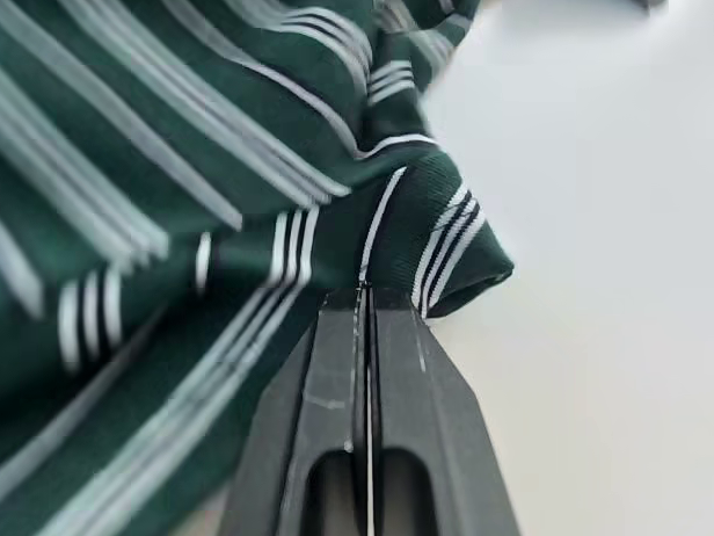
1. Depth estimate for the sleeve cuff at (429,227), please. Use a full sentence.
The distance between the lens and the sleeve cuff at (429,227) is 0.099 meters.
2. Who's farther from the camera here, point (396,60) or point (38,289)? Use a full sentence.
Of point (396,60) and point (38,289), the more distant from the viewpoint is point (396,60).
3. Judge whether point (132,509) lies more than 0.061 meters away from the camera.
yes
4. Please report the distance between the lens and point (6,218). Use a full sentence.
The photo places point (6,218) at a depth of 0.092 meters.
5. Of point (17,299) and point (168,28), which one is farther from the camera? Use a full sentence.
As for point (168,28) and point (17,299), the farther away is point (168,28).
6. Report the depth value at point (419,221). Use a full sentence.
Looking through the camera, point (419,221) is about 0.100 meters away.
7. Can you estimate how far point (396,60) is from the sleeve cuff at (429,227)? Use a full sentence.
The segment joining the sleeve cuff at (429,227) and point (396,60) has a length of 0.067 meters.
